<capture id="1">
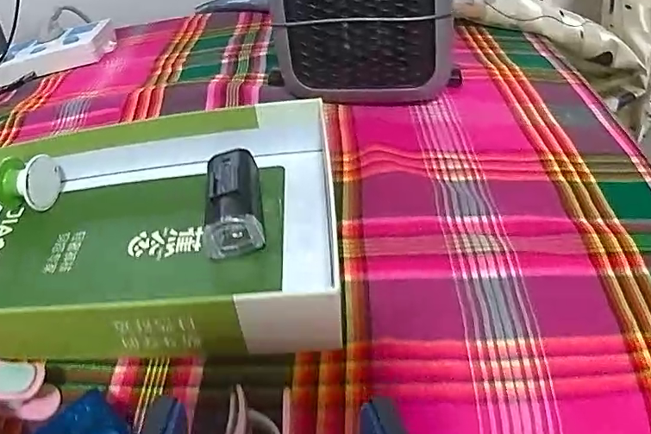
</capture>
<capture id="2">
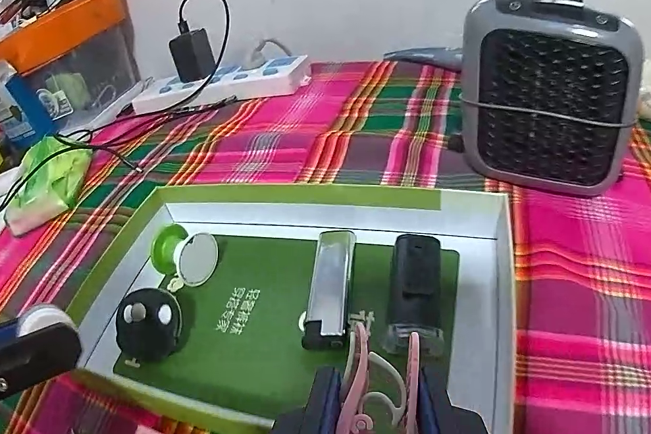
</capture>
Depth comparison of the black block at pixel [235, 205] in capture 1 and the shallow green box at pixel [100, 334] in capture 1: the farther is the black block.
